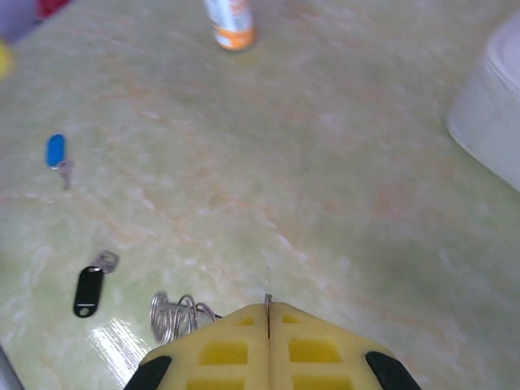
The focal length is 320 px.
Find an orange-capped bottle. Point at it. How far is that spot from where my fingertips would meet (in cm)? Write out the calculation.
Where the fingertips would meet: at (268, 319), depth: about 9.3 cm
Orange-capped bottle: at (230, 15), depth: about 37.0 cm
Forward = object depth - fingertip depth = 37.0 - 9.3 = 27.7 cm
Right of the fingertips: about -3.9 cm
Down from the fingertips: about -24.8 cm
Straight-line distance = sqrt(forward^2 + right^2 + down^2) = sqrt(27.7^2 + (-3.9)^2 + (-24.8)^2) = 37.4 cm
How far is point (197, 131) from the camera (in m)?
0.374
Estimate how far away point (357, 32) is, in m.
0.405
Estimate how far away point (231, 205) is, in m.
0.329
